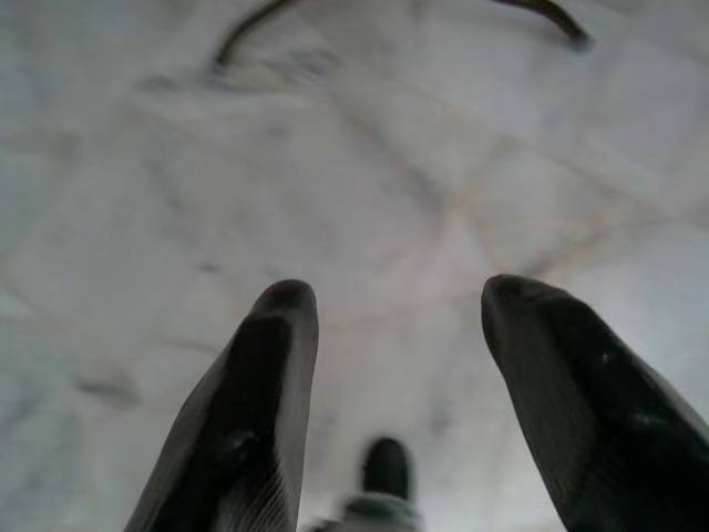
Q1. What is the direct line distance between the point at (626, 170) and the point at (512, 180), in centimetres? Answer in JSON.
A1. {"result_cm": 20.2}

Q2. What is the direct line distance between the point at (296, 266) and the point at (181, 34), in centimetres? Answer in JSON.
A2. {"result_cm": 53.7}

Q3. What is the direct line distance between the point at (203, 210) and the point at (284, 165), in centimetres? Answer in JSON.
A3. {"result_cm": 16.8}

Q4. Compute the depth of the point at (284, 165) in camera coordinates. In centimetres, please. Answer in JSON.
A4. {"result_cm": 81.2}

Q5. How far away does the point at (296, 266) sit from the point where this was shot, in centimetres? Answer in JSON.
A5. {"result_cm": 77.3}

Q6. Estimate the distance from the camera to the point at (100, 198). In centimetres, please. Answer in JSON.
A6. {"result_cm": 83.2}

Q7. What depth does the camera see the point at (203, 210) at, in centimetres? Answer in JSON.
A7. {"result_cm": 81.1}

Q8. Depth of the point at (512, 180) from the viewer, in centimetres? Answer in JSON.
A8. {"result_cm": 76.3}

